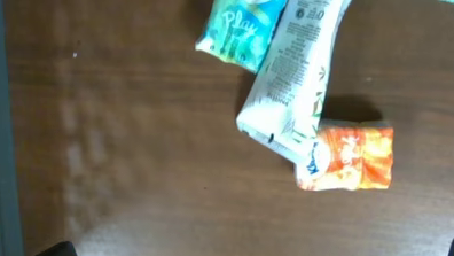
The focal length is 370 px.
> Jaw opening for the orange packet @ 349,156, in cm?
6.0
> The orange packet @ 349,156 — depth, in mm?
290
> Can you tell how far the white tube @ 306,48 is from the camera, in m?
0.257
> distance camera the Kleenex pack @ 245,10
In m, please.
0.267
